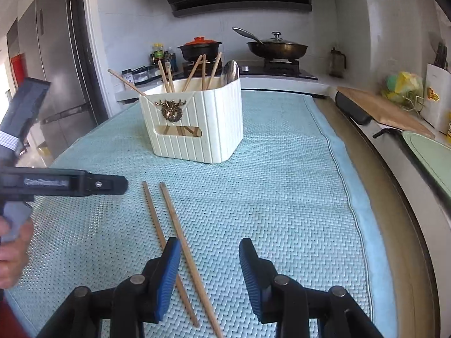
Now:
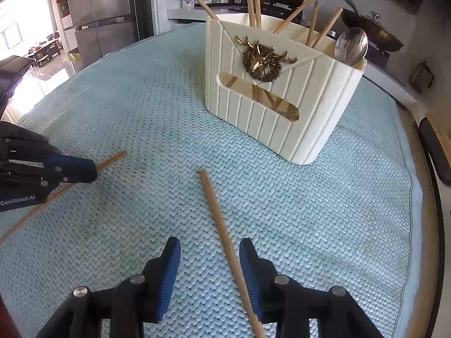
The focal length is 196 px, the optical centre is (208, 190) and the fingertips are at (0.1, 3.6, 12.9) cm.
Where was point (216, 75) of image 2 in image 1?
[153, 129]
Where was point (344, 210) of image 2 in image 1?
[261, 175]
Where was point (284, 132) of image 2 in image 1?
[199, 146]
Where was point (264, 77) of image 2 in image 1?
[175, 118]
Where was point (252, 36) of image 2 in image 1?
[163, 98]
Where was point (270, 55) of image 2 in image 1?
[173, 105]
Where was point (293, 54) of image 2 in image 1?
[183, 99]
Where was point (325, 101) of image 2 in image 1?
[209, 116]
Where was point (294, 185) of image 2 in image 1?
[217, 174]
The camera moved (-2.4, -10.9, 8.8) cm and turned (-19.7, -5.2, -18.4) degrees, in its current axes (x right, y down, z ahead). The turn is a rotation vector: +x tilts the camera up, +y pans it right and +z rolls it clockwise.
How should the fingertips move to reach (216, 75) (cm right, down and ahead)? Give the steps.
Match in image 1: (153, 129)
Lens distortion: too large to triangulate
Depth ≈ 18.3 cm
Right of the camera ≈ 0.8 cm
Down from the camera ≈ -12.3 cm
From the fingertips = (right, down, depth) - fingertips = (0.8, -12.3, 18.3) - (0.1, 3.6, 12.9) = (0.7, -15.9, 5.4) cm
Would the fingertips close on that exact spot? no
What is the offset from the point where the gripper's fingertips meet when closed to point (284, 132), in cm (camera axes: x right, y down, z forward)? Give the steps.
Match in image 1: (199, 146)
Lens distortion: small
Without the rotation = (199, 146) rotated by (19.7, 5.2, 18.4) degrees = (245, 69)
Disparity in y = 69 - 132 = -63 px
Pixels from centre = 69 - 190 = -121 px
Depth = (focal length · move down - pixels from centre · move ahead) / disparity = (196 · (-10.9) - (-121) · 8.8) / (-63) = (-2136.4 - (-1064.8)) / (-63) = -1071.6 / (-63) = 17.0 cm
Right of the camera ≈ 7.1 cm
Down from the camera ≈ -5.6 cm
From the fingertips = (right, down, depth) - fingertips = (7.1, -5.6, 17.0) - (0.1, 3.6, 12.9) = (7.0, -9.2, 4.1) cm
Would the fingertips close on that exact spot? no
